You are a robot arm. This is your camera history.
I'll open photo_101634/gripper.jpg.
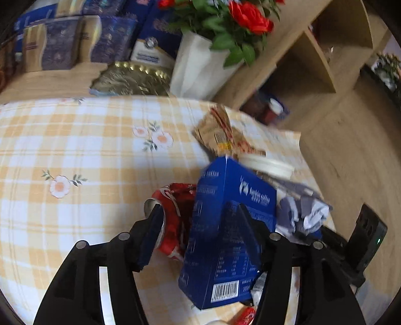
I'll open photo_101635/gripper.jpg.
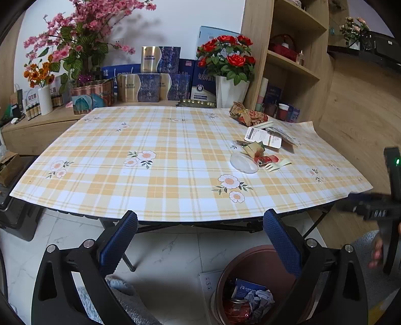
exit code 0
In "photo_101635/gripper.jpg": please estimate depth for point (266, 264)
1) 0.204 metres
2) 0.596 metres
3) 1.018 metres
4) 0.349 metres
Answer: 4
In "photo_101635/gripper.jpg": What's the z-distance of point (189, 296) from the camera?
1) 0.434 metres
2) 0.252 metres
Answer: 1
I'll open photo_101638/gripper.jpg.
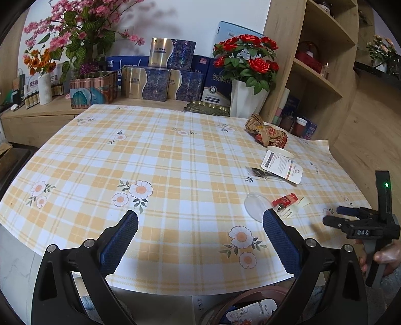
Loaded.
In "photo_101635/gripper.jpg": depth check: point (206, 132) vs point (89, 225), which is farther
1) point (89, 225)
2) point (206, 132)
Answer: 1
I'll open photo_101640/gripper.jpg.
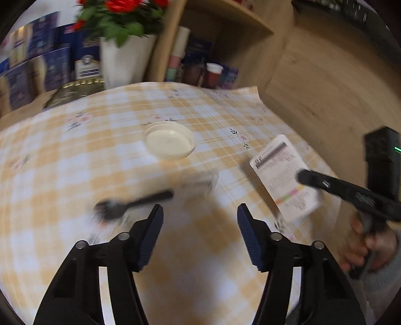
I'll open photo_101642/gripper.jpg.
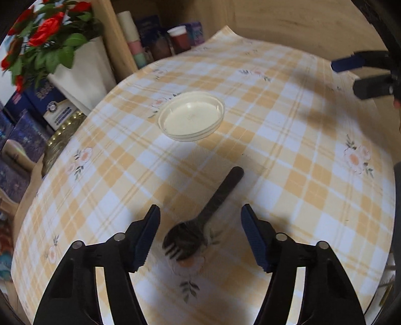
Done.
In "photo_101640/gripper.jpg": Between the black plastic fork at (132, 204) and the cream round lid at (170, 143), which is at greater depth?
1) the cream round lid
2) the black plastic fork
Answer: 1
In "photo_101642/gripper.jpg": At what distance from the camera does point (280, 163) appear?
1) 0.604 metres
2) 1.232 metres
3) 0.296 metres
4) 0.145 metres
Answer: 4
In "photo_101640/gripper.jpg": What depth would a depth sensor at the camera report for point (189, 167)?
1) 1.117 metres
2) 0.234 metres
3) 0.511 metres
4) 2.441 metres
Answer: 2
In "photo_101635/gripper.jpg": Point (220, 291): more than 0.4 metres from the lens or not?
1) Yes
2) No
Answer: 2
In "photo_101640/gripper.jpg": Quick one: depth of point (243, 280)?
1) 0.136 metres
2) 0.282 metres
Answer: 1
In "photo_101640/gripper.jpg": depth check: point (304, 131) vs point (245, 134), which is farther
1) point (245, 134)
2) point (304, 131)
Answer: 2
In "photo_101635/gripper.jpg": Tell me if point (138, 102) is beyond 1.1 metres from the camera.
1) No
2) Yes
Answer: 1
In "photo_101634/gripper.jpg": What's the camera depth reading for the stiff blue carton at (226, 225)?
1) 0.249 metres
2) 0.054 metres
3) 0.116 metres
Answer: 3
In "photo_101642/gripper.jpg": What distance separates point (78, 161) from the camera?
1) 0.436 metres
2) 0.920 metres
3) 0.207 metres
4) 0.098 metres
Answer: 3
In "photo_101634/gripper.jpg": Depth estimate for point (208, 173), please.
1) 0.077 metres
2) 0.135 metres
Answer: 2
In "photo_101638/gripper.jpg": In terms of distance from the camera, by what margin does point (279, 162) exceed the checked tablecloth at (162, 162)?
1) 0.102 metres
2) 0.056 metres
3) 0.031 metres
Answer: 2
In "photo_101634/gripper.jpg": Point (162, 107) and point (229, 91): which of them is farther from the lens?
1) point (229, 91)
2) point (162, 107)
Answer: 1
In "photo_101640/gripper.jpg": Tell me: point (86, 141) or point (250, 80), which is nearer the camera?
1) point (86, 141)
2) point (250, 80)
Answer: 1
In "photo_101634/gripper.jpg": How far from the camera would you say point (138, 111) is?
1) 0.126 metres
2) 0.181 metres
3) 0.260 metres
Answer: 3
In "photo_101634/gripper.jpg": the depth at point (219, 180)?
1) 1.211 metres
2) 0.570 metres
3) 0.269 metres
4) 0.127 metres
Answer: 4
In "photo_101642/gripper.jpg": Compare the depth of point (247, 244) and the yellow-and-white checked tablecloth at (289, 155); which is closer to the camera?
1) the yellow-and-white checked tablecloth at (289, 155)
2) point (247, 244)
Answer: 2
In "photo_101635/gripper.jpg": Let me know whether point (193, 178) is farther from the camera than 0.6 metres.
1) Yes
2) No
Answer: 2
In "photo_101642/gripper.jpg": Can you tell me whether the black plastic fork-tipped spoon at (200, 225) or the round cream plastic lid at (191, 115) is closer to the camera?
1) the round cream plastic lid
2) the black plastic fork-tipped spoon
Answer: 2
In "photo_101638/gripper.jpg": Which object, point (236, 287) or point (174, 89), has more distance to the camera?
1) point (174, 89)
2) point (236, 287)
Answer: 1
